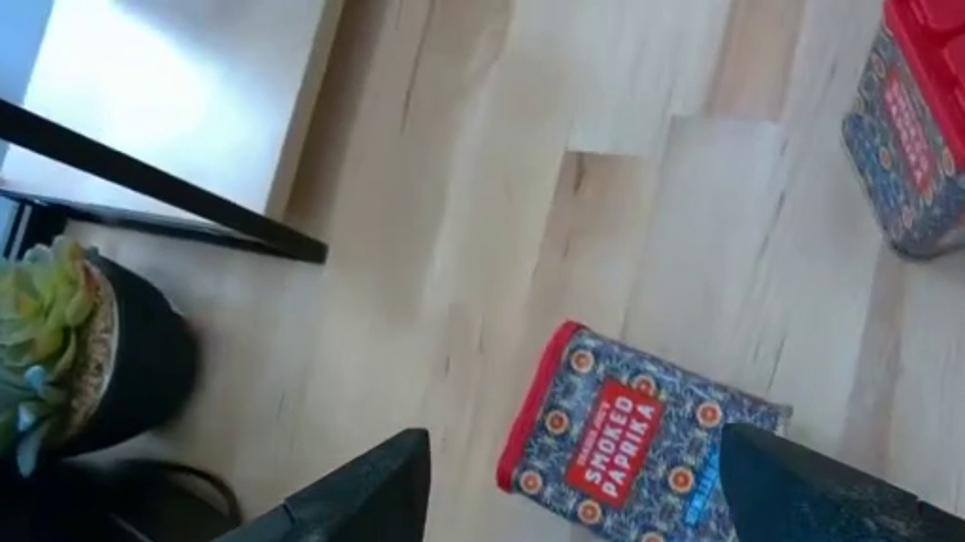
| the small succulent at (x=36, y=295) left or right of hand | Left. |
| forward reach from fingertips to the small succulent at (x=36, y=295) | 16.2cm. |
